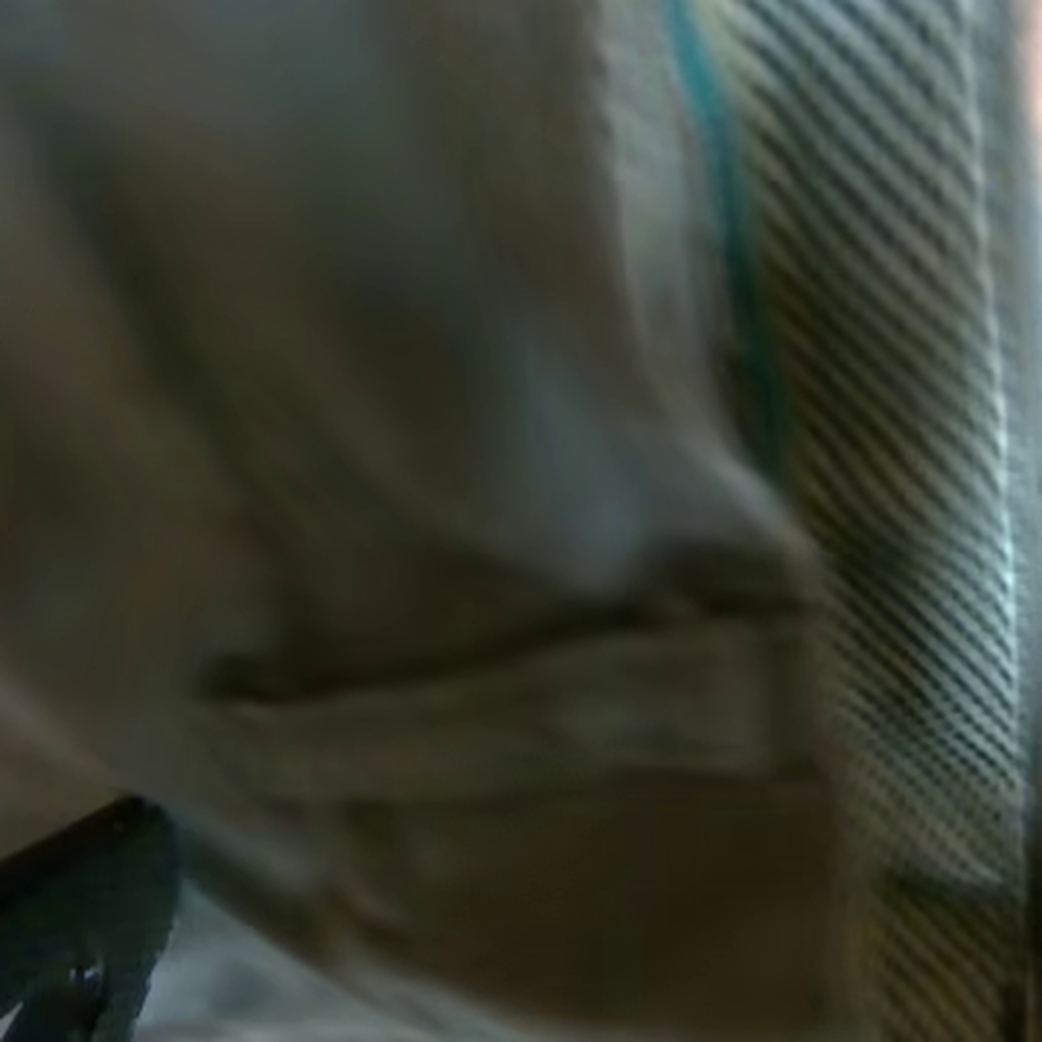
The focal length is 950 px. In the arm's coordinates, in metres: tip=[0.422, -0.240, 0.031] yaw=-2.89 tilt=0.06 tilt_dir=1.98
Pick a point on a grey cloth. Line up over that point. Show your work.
Grey cloth: pixel (234, 504)
Spot straight below the gripper: (621, 672)
Offset right in the image ≈ -0.047 m
Offset up in the image ≈ 0.021 m
Image right, in the arm's axes = (cos(yaw), sin(yaw)) = (cos(-2.89), sin(-2.89)) = (-0.969, -0.249)
Image up, in the arm's axes = (-sin(yaw), cos(yaw)) = (0.249, -0.969)
Move = offset right * image right + offset up * image up = -0.047 * (-0.969, -0.249) + 0.021 * (0.249, -0.969) = (0.051, -0.009) m
New position = tip + move = (0.422, -0.240) + (0.051, -0.009) = (0.473, -0.249) m
Distance to move = sqrt(0.051^2 + (-0.009)^2) = 0.052 m
Lined up before moving (within 0.02 m)? 0.052 >= 0.02, so no
